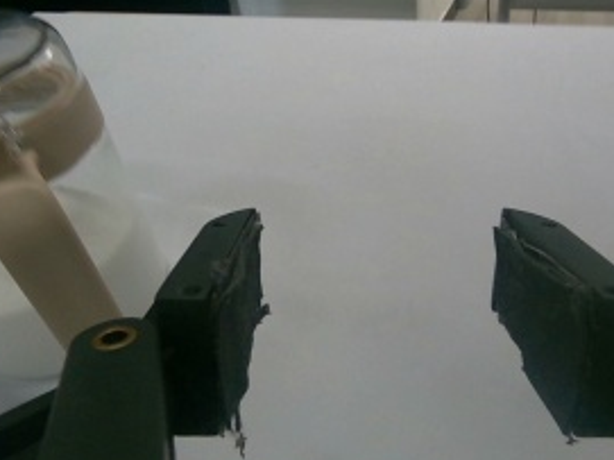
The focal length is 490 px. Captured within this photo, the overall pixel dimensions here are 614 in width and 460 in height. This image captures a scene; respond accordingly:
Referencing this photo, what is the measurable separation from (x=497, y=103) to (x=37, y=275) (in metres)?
0.279

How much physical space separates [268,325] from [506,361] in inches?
3.53

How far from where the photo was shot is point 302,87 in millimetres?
365

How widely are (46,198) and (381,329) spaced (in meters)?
0.120

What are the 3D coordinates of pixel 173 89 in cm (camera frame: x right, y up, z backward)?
(-10.4, 11.0, -39.0)

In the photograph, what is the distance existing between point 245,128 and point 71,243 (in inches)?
8.22

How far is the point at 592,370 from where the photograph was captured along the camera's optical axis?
0.225ft

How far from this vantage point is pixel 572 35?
1.233 ft

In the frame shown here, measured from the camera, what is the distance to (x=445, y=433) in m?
0.153

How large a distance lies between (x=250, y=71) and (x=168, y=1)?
1.297 metres

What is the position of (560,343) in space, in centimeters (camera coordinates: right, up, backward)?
(3.9, -1.7, -7.4)

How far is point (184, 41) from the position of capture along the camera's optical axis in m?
0.475

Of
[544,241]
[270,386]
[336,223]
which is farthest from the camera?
[336,223]

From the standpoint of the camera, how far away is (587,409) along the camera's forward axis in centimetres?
7.0

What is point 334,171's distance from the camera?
0.274 meters

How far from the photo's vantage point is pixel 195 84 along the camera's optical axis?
0.392 metres

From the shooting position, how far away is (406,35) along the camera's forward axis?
0.421 meters

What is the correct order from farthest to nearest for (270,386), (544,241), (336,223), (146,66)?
(146,66)
(336,223)
(270,386)
(544,241)

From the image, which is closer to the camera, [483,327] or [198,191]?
[483,327]

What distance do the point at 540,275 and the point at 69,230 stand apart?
0.370ft

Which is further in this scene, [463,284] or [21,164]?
[463,284]

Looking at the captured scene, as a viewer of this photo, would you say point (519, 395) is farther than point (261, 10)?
No

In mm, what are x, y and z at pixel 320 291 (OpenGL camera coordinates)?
(6, -25, -206)
